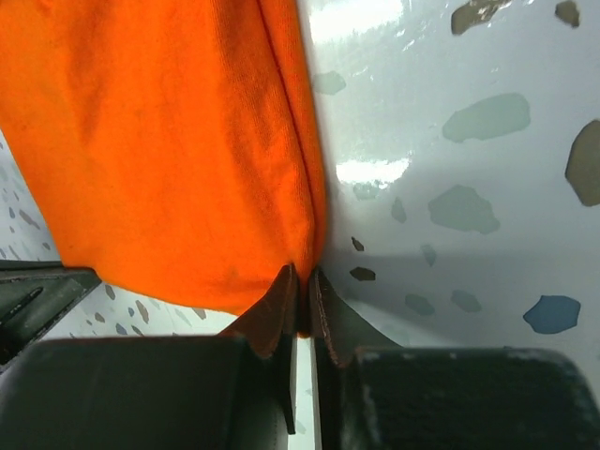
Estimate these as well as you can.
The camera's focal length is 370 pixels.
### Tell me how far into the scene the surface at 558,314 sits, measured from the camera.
It's 11cm away.

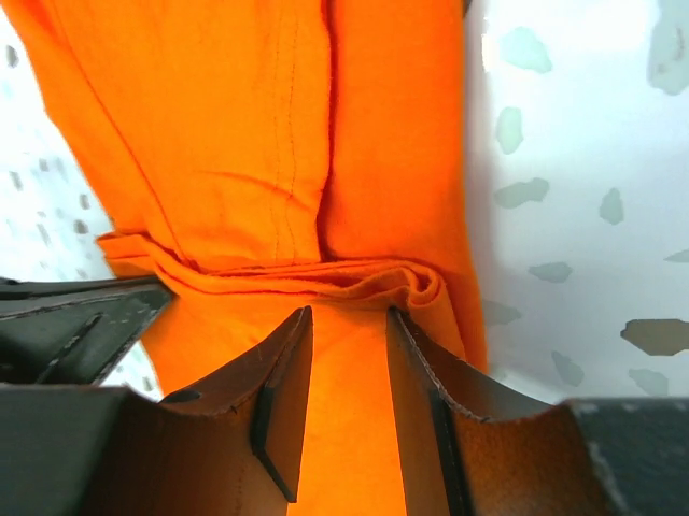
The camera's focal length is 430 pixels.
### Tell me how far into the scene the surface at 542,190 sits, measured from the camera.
It's 11cm away.

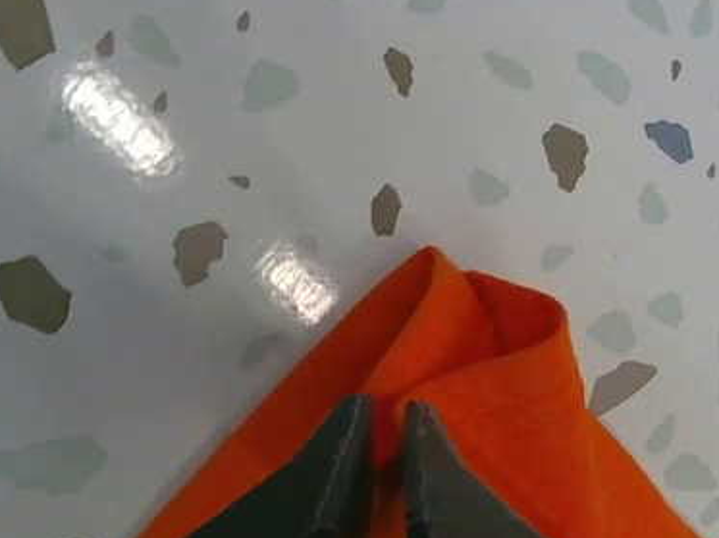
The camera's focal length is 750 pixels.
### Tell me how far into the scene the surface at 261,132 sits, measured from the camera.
It's 20cm away.

